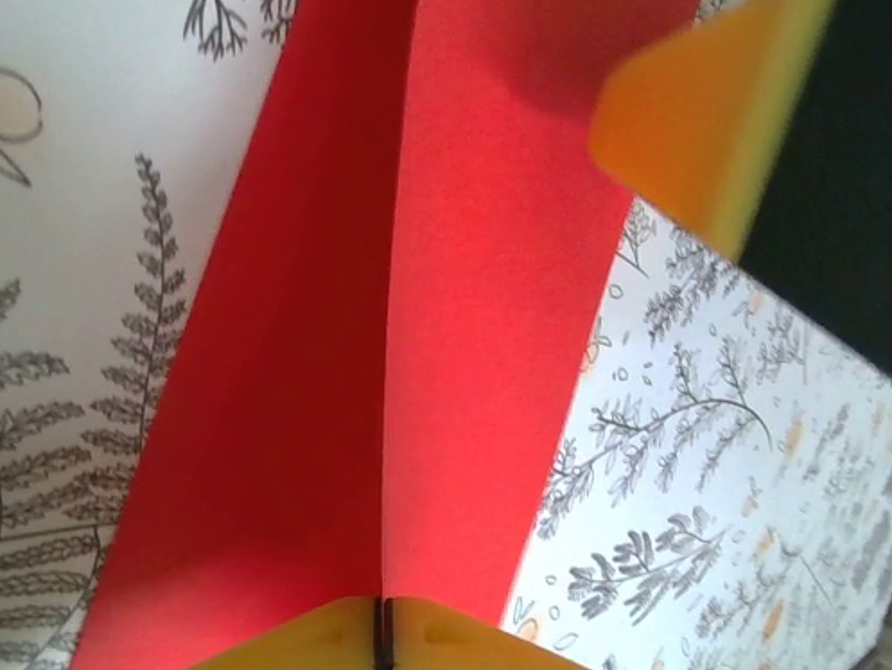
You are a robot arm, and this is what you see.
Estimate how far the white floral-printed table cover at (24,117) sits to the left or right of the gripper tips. 4.0 cm left
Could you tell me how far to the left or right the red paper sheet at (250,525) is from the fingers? 2.1 cm left
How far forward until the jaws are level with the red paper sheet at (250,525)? 1.8 cm
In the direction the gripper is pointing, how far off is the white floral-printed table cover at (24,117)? 1.2 cm
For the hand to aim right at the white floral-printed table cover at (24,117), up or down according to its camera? up
